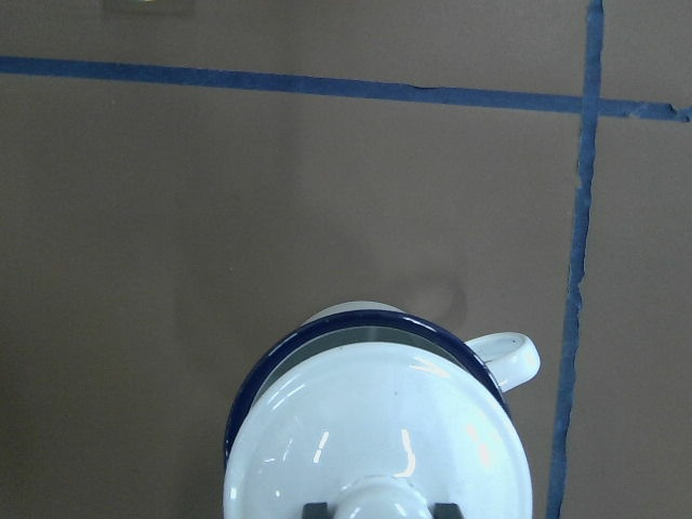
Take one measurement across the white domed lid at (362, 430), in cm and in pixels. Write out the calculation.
True span ≈ 9.1 cm
Edges: (239, 430), (515, 430)
Span in pixels = 515 − 239 = 276 px
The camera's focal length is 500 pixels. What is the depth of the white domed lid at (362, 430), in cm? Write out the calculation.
Distance = focal length × true span ÷ span in pixels = 500 × 9.1 ÷ 276 = 16.5 cm
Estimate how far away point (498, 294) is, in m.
0.292
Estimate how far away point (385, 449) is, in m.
0.150
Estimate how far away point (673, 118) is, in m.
0.288
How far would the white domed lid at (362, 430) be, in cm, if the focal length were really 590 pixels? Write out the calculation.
Distance = focal length × true span ÷ span in pixels = 590 × 9.1 ÷ 276 = 19.5 cm
